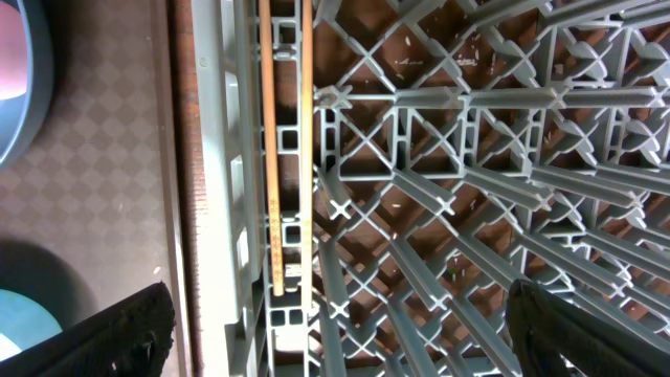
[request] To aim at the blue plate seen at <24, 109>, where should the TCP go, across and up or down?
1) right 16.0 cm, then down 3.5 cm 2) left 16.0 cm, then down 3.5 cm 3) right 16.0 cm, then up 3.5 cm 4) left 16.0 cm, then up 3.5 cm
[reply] 4
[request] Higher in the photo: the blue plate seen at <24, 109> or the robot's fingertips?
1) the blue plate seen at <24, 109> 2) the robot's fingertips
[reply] 1
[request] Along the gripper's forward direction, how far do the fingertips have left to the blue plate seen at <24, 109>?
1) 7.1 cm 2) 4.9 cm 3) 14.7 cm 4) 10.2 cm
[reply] 4
